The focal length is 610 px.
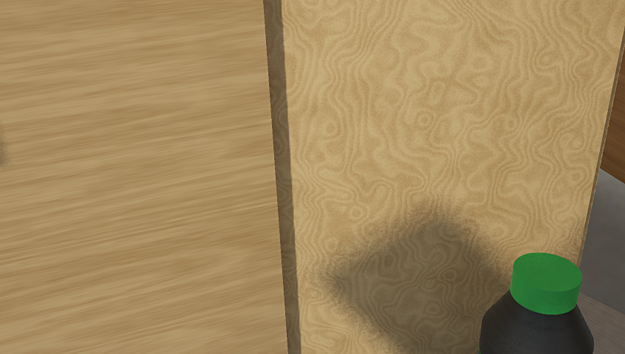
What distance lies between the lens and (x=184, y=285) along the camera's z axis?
0.342 m

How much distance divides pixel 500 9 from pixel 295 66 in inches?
4.08

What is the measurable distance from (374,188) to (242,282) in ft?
0.307

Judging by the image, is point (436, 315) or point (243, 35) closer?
point (243, 35)

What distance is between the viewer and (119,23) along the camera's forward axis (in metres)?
0.271

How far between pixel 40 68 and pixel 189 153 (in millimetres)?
79

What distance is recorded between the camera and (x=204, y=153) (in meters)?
0.312

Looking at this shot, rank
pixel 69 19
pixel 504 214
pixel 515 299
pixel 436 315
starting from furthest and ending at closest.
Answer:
pixel 436 315, pixel 504 214, pixel 515 299, pixel 69 19

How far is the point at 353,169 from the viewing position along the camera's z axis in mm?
340

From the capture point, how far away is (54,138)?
28.2 cm

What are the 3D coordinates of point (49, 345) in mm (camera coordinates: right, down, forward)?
(-140, 90, 326)

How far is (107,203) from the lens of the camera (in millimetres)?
305

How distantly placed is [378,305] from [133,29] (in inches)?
8.64

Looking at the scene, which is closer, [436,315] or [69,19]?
[69,19]

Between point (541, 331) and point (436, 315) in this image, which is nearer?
point (541, 331)

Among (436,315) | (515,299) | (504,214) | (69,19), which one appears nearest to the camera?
(69,19)

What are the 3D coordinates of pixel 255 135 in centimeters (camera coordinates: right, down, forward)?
(-3.0, -2.2, 31.9)

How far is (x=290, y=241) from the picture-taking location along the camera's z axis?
0.364 meters

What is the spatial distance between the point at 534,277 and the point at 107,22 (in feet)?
0.730

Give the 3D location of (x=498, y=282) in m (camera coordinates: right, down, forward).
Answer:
(0.113, 0.064, 0.371)

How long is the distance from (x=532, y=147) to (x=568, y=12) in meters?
0.072

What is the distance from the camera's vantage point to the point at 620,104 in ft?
2.839

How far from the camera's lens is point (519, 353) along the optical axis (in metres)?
0.281
